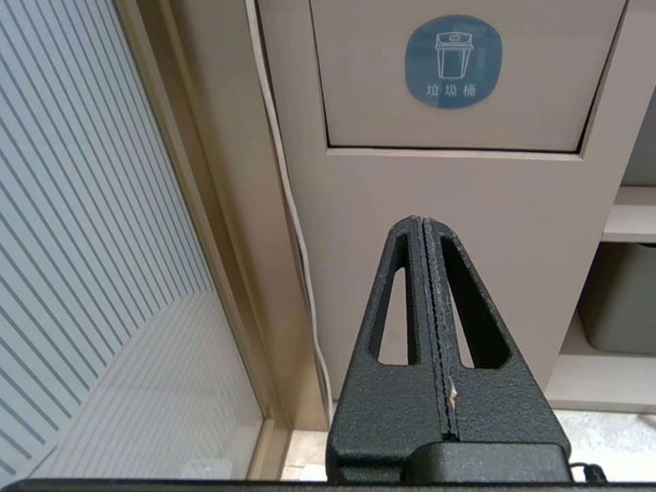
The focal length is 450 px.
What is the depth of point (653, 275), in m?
0.775
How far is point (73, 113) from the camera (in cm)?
30.8
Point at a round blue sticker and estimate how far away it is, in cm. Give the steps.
Pixel: (453, 46)
Edge pixels: (405, 61), (501, 61)
Span in pixels = 501 - 405 = 96 px
True span ~ 10.0 cm
Distance from the camera = focal length * true span / span in pixels = 450 * 10.0 / 96 = 46.9 cm
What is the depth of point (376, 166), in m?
0.547
